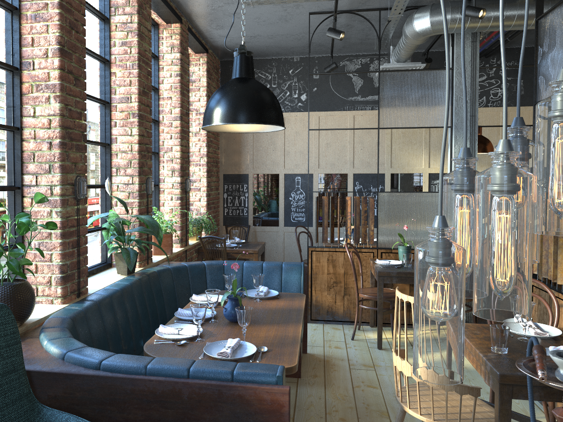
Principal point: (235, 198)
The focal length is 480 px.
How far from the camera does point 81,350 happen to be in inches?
80.3

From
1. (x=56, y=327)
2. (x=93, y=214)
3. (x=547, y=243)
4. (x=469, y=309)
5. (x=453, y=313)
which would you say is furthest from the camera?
(x=469, y=309)

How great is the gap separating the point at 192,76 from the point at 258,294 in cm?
372

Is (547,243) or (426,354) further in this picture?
(547,243)

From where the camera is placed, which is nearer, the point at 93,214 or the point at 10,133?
the point at 10,133

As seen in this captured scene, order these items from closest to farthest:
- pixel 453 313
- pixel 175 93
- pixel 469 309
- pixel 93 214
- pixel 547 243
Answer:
1. pixel 453 313
2. pixel 547 243
3. pixel 93 214
4. pixel 469 309
5. pixel 175 93

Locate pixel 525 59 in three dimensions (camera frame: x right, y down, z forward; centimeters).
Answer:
(384, -185, 641)

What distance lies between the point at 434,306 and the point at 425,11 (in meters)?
4.34

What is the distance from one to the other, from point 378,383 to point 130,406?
244 centimetres

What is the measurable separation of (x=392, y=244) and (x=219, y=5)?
3.05m

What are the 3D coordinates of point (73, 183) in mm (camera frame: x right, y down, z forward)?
(-973, -88, 2906)

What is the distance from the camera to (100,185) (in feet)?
12.6

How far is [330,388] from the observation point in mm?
3581

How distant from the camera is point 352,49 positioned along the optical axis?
21.6ft

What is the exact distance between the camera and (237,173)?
7.11 m

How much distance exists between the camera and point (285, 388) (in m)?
1.75

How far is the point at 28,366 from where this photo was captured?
195cm

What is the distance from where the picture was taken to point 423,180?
666cm

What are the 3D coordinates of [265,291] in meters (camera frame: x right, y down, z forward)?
(0.23, 0.71, 3.72)

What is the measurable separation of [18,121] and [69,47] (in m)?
0.52

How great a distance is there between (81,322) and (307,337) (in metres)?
2.29

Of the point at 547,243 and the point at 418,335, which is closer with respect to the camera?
the point at 418,335

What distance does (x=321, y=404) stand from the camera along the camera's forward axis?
333 cm
